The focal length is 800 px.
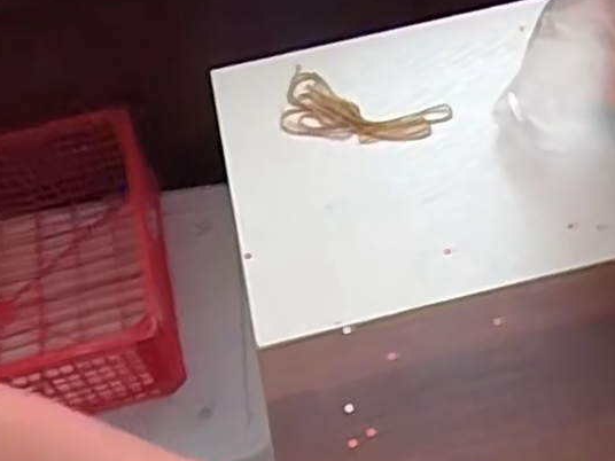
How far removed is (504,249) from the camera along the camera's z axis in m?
0.553

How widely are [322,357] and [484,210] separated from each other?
16.1cm

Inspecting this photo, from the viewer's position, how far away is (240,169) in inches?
25.11

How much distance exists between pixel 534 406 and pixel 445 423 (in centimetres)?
5.4

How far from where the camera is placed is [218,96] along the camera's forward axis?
27.58 inches

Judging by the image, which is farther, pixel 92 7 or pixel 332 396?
pixel 92 7

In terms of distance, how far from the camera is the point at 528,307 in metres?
0.521

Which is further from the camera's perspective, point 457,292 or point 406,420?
point 457,292

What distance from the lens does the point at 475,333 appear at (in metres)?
0.515

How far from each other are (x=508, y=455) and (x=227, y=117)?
0.367m

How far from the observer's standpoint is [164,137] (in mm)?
1134

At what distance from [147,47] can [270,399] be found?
630 mm

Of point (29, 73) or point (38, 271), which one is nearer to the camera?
point (29, 73)

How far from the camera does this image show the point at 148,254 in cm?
115.5

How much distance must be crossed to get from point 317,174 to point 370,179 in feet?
0.142

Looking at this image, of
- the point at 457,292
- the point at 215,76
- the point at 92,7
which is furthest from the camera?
the point at 92,7

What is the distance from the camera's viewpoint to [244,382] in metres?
1.014

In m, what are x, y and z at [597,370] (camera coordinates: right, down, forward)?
(0.178, 0.087, 0.485)

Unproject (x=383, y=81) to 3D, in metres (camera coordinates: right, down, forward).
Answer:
(0.067, -0.130, 0.697)

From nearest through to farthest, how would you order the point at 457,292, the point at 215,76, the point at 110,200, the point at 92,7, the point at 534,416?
the point at 534,416
the point at 457,292
the point at 215,76
the point at 92,7
the point at 110,200

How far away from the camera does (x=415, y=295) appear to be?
1.772 feet

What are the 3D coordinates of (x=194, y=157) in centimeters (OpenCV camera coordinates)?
(-16.1, -10.5, 116.8)
